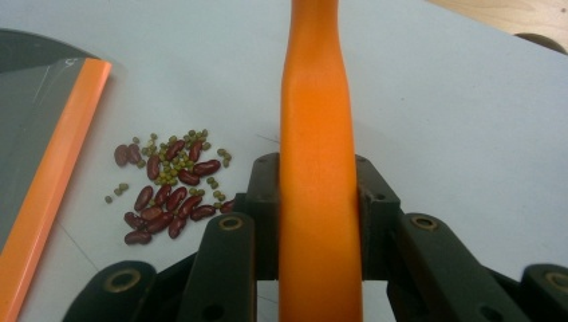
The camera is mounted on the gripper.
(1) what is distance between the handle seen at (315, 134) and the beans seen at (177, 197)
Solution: Straight line: 0.113 meters.
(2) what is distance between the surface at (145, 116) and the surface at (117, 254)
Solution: Straight line: 0.094 meters.
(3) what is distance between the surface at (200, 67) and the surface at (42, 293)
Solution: Straight line: 0.170 meters.
